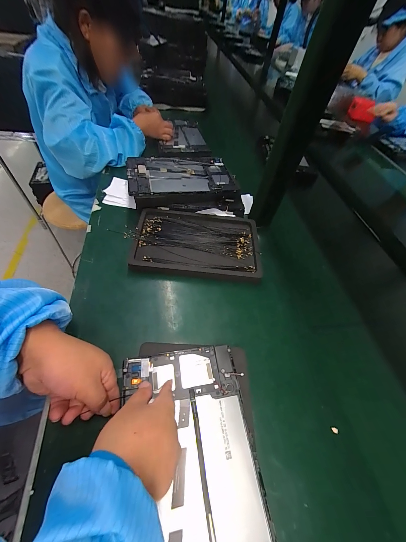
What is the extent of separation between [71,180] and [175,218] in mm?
493

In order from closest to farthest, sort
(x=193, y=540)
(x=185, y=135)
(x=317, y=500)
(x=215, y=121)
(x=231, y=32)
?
(x=193, y=540)
(x=317, y=500)
(x=185, y=135)
(x=215, y=121)
(x=231, y=32)

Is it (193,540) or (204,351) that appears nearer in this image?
(193,540)

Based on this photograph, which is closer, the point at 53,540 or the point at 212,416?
the point at 53,540

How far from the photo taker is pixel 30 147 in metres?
1.579

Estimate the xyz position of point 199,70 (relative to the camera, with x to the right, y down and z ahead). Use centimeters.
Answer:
(-1.3, -72.4, 77.8)

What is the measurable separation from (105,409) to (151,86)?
976 millimetres

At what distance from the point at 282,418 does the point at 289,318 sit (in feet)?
0.492

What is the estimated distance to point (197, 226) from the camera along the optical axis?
1.539 ft

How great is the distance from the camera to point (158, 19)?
0.703 meters

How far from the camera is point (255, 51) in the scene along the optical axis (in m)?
1.365

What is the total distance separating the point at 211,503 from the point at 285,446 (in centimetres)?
10.7

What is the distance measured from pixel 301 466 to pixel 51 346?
1.049 ft

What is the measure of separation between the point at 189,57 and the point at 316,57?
735 millimetres

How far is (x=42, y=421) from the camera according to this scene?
257mm

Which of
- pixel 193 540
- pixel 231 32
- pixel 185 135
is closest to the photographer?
pixel 193 540

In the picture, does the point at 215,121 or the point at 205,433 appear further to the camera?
the point at 215,121

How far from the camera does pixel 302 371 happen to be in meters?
0.325

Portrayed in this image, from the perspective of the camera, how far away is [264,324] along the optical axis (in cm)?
35.9

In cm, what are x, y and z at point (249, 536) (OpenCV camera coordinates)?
(4.6, 26.2, 21.3)

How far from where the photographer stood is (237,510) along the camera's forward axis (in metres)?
0.222

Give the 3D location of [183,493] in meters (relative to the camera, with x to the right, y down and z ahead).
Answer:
(-0.020, 0.233, 0.226)

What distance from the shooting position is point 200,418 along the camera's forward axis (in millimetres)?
264
